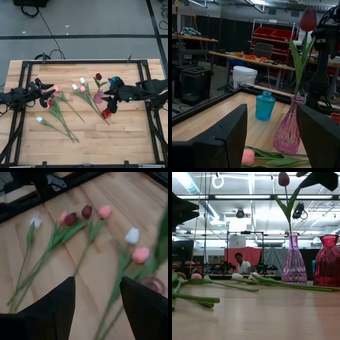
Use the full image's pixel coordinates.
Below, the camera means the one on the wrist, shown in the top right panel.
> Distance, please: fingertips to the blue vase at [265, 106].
416 millimetres
